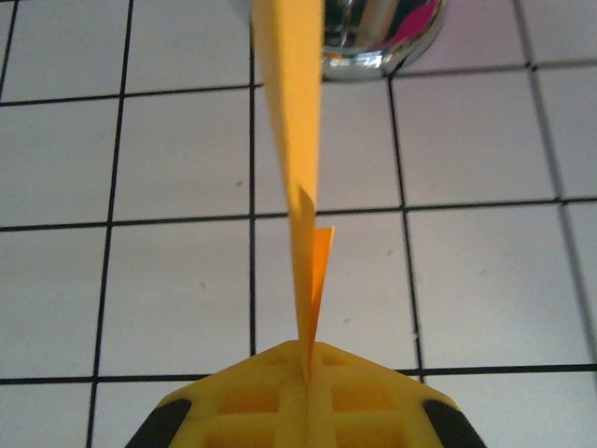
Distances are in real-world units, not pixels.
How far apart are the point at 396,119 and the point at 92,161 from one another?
22.0 cm

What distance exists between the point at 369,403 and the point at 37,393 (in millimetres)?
245

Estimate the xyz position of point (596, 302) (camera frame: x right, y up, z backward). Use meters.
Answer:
(0.178, -0.046, -0.217)

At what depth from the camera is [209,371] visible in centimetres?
22.4

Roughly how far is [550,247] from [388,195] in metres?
0.104

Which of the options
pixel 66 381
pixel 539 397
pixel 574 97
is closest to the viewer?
pixel 539 397

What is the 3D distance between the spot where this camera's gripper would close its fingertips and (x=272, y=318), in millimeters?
138

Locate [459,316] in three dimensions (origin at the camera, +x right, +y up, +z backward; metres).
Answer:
(0.098, -0.055, -0.221)

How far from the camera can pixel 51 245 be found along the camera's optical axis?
0.252 meters

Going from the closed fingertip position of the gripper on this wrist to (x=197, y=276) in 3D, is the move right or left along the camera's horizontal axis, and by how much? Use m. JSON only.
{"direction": "left", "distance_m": 0.066}

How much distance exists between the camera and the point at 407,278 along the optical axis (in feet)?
0.752

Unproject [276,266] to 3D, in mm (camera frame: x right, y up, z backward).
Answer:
(-13, -26, -237)

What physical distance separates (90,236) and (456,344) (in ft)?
0.812

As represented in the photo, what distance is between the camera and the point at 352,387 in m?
0.071

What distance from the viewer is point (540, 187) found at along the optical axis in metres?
0.237

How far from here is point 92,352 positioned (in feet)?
0.761

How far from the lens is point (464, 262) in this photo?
22.9cm

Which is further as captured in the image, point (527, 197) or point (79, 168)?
point (79, 168)

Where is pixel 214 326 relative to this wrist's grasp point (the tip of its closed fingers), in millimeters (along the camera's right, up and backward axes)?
(-53, -28, -137)

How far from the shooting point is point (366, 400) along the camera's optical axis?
0.072m

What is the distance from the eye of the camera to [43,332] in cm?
23.7

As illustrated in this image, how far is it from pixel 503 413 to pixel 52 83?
38.5cm

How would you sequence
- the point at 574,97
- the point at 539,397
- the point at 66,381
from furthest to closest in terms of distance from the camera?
the point at 574,97
the point at 66,381
the point at 539,397

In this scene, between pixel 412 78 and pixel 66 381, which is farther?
pixel 412 78

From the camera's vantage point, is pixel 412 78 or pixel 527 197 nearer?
pixel 527 197

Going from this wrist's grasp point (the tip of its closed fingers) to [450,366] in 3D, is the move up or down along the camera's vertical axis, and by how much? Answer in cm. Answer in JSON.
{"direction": "down", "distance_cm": 4.8}

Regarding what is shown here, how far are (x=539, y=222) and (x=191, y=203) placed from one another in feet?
0.744
